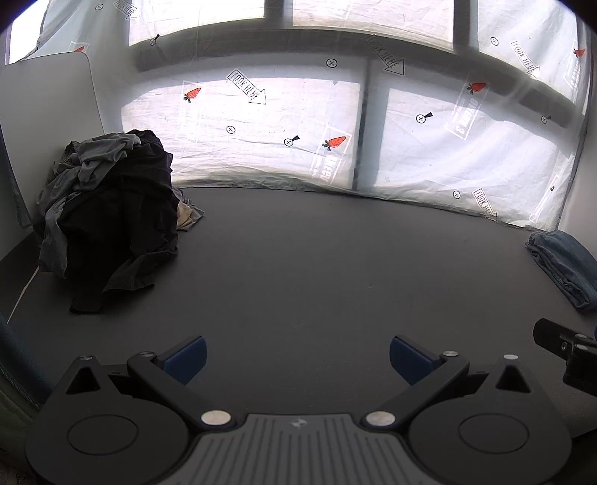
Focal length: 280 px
Nearer to camera: the spot at column 273, row 355, or the bare dark table at column 299, row 269?
[A] the bare dark table at column 299, row 269
[B] the spot at column 273, row 355
Answer: [B] the spot at column 273, row 355
Tell me the distance between the spot at column 278, row 140 and the spot at column 393, row 237.
[A] 458 millimeters
[B] 222 millimeters
[C] 947 millimeters
[D] 1955 millimeters
Answer: [A] 458 millimeters
Please tell me whether the spot at column 278, row 140 or the spot at column 380, row 385 is farther from the camera.
[A] the spot at column 278, row 140
[B] the spot at column 380, row 385
Answer: [A] the spot at column 278, row 140
Does the spot at column 233, row 153 sit beyond the 2000 millimeters mark from the camera?
[A] No
[B] Yes
Answer: [A] No
